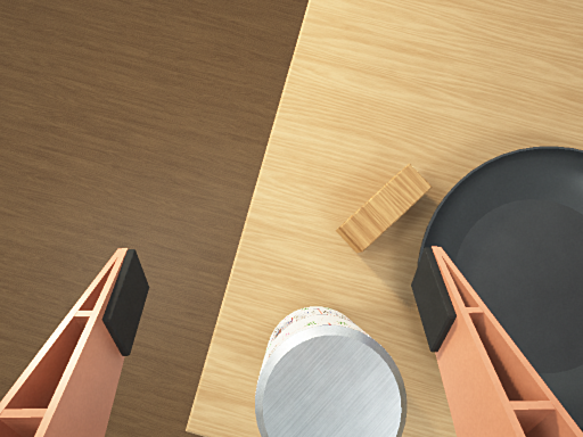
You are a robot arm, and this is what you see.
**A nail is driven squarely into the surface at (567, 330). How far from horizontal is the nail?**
90 deg

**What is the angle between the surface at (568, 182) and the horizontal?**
25 deg

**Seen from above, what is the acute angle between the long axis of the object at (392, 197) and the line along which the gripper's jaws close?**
42 deg

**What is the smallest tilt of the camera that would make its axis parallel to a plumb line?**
7 deg

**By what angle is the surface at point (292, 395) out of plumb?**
90 deg

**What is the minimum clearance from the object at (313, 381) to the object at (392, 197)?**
4.6 centimetres

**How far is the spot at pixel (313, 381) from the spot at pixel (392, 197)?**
14.5 centimetres

